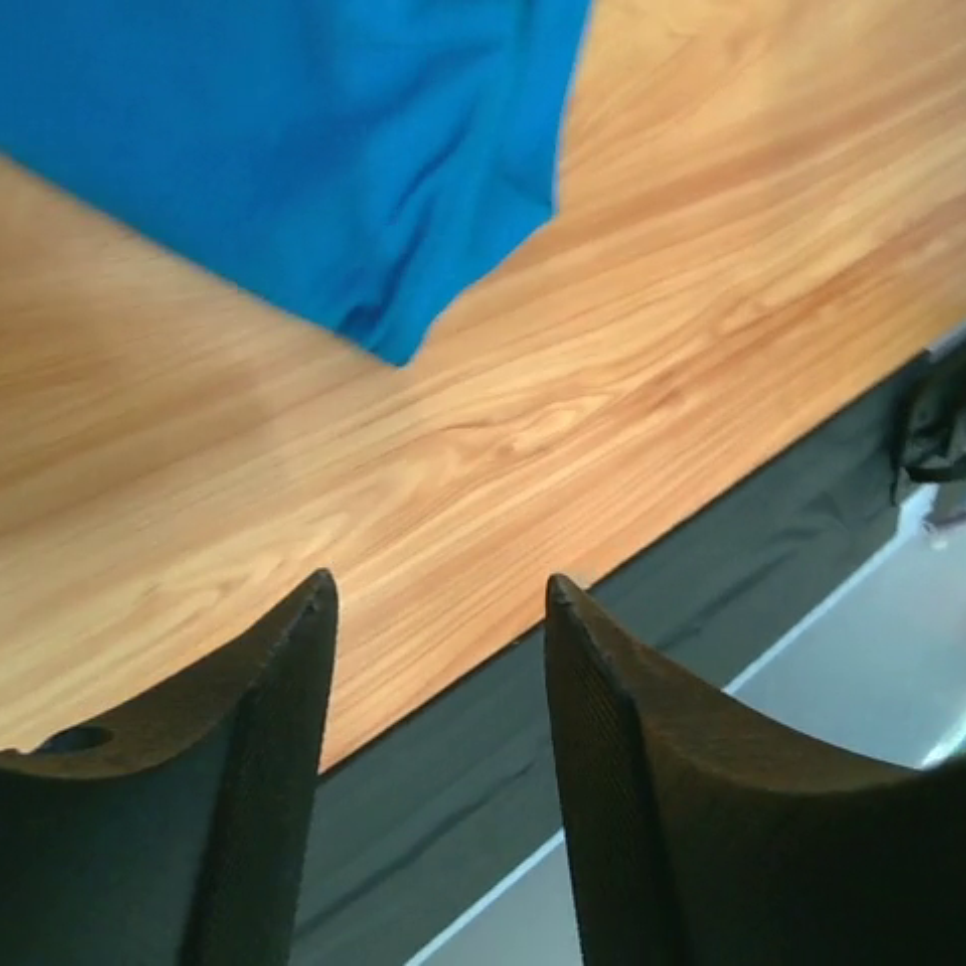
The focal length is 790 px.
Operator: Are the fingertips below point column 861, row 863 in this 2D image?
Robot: No
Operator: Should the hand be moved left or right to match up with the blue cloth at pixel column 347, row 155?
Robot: Left
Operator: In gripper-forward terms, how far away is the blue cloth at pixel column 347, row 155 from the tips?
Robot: 7.3 centimeters
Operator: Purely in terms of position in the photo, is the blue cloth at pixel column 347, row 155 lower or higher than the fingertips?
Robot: Higher
